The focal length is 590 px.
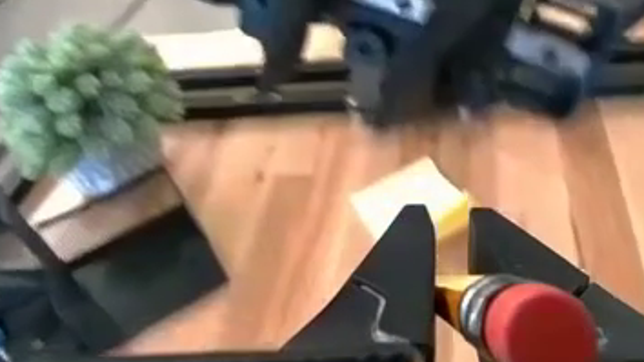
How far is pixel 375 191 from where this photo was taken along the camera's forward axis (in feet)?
1.639

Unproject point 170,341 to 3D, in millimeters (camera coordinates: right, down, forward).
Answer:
(-106, 114, 454)

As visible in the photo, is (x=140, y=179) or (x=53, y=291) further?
(x=140, y=179)

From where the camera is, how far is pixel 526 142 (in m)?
0.515

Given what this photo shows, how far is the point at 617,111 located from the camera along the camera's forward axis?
0.516m

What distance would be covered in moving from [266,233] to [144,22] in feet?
8.669

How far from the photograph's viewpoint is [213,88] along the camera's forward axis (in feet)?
2.202

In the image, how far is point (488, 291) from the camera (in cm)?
6.8

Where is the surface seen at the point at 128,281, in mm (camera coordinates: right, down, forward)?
(-148, 77, 497)

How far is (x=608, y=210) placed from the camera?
0.437 metres

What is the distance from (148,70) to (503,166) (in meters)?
0.323

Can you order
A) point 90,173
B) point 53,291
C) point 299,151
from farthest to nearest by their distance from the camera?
point 299,151 > point 90,173 > point 53,291

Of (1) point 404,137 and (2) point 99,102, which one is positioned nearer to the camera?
(2) point 99,102

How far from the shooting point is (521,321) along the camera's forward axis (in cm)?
6.1

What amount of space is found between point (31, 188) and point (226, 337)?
29.1 cm

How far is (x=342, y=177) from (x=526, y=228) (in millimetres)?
173

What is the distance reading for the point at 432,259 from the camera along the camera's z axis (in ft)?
0.265

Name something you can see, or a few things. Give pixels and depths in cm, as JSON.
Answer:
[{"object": "pencil", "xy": [504, 319], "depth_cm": 6.3}]
